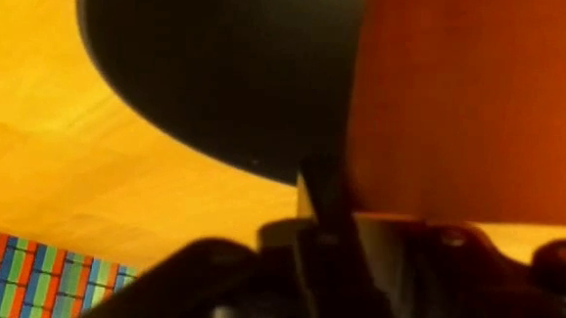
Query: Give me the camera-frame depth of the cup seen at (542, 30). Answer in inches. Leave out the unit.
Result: 5.3
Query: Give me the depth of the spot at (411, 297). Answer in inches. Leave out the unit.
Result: 5.3
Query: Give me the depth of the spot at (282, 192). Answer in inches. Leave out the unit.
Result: 18.3
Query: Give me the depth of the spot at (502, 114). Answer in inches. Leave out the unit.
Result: 5.3
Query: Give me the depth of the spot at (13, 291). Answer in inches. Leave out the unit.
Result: 37.4
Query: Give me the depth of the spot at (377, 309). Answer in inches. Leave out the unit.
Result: 4.0
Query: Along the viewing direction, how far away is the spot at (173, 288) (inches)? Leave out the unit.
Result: 4.4
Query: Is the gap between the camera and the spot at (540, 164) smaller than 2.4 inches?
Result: No.
